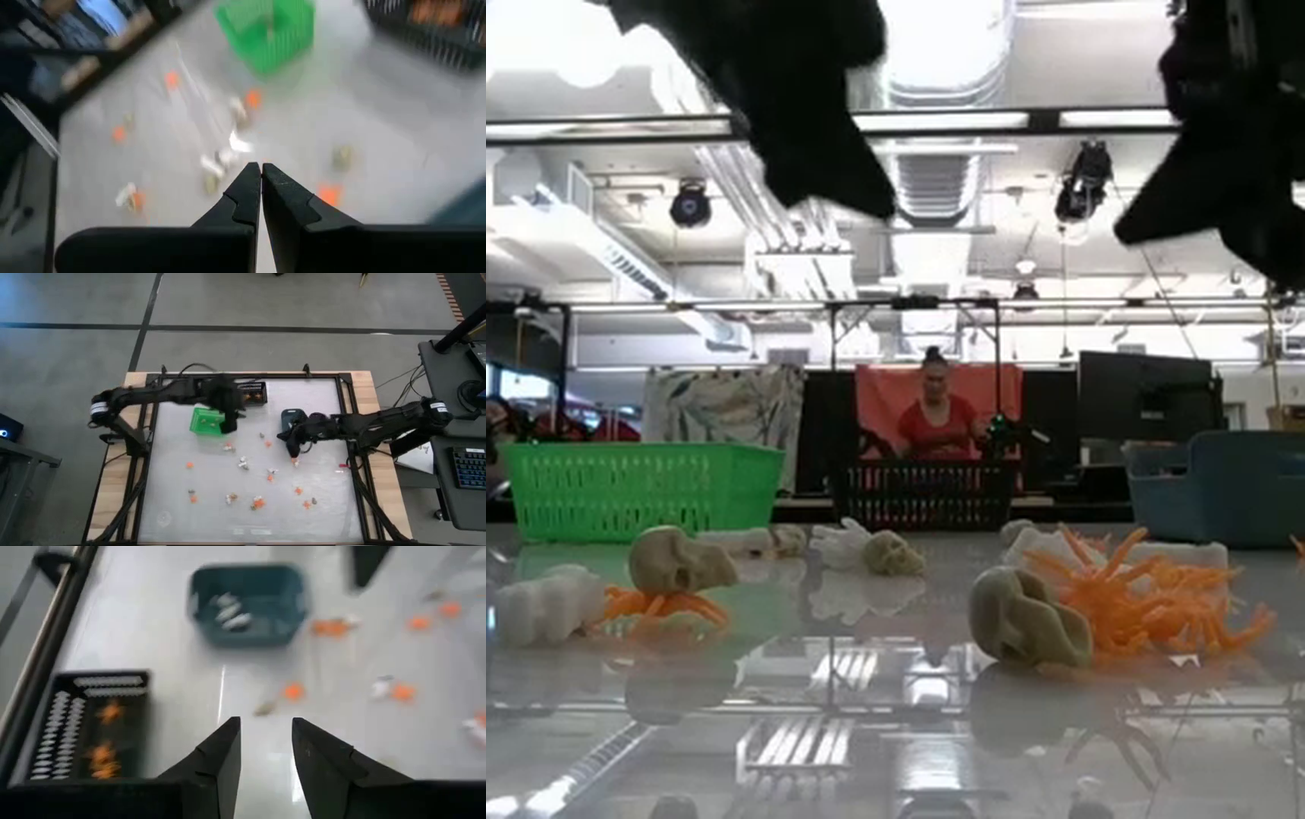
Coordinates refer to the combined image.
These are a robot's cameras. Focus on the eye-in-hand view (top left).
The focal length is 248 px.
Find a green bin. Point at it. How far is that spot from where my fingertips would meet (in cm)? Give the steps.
Where the fingertips would meet: pixel (265, 177), depth ≈ 10.9 cm
Green bin: pixel (265, 28), depth ≈ 40.2 cm
Ahead = object depth - fingertip depth = 40.2 - 10.9 = 29.3 cm
Right of the fingertips ≈ 2.9 cm
Down from the fingertips ≈ -19.4 cm
Distance = √(ahead² + right² + down²) = √(29.3² + 2.9² + (-19.4)²) = 35.3 cm
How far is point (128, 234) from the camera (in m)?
0.034
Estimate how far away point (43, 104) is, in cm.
55.1
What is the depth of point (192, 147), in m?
0.354
